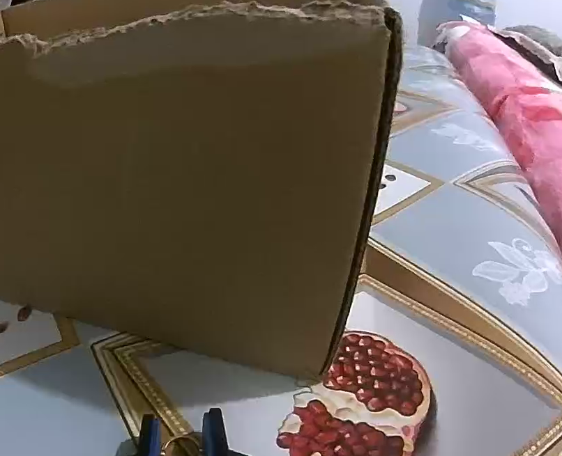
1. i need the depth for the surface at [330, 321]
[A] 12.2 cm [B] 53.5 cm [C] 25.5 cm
[A] 12.2 cm
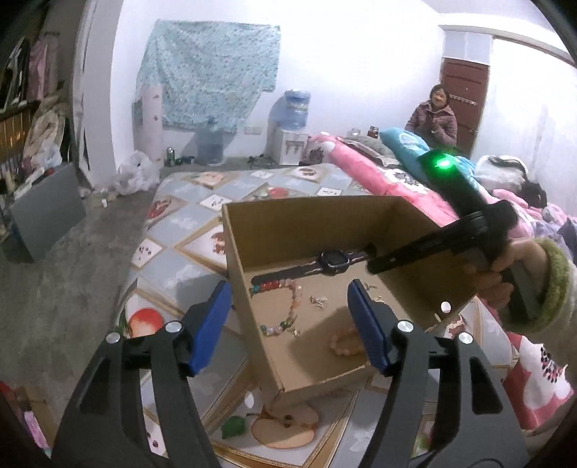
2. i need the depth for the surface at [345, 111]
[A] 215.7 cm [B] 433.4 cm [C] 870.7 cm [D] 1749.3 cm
[A] 215.7 cm
